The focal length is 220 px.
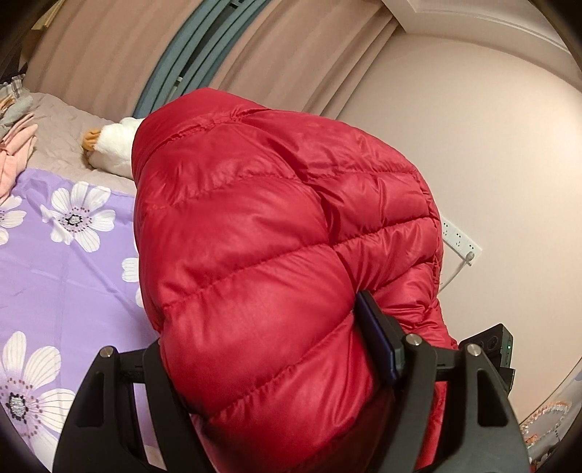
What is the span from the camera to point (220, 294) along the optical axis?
0.217ft

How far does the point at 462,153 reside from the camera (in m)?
0.790

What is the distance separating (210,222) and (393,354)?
0.082 m

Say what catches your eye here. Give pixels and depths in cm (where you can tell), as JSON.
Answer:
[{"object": "white plush toy", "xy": [112, 149], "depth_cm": 42.8}, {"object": "power strip", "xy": [460, 237], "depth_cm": 76.8}, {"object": "purple flowered cover", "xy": [61, 276]}, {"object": "red quilted puffer jacket", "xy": [262, 254], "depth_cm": 7.5}]

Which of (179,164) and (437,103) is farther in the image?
(437,103)

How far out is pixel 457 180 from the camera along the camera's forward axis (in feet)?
2.654

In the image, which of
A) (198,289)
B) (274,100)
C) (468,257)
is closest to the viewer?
(198,289)

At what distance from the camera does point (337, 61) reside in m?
1.155

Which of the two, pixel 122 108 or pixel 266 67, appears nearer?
pixel 122 108

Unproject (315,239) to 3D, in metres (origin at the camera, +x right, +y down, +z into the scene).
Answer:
(0.009, 0.001, 0.088)

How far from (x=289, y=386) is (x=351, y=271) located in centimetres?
5.6

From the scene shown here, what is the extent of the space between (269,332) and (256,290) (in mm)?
14

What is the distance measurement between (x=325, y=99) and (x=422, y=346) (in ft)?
5.251

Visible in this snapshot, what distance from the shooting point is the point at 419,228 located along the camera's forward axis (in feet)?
0.391

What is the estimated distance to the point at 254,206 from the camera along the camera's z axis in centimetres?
8.0

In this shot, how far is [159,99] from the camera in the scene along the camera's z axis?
34.58 inches

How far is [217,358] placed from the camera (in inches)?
2.18

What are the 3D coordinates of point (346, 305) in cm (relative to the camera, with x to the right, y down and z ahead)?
(2.3, 2.8, 8.9)
